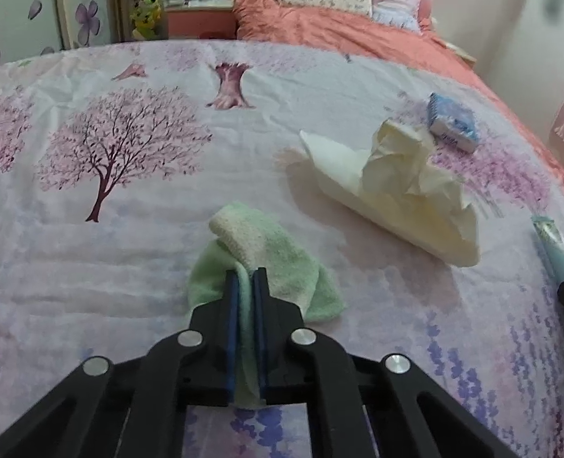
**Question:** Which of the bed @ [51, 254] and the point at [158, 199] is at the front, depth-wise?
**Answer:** The bed @ [51, 254], by the look of it.

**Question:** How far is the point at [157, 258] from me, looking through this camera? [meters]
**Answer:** It's about 0.136 meters away.

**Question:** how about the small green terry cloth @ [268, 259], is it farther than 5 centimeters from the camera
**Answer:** yes

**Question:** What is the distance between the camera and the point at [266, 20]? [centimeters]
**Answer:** Somewhere near 116.4 centimeters.

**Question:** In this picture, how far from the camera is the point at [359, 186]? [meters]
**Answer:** Roughly 0.162 meters from the viewpoint.

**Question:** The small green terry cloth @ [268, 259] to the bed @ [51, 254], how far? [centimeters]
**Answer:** That's roughly 11.1 centimeters.

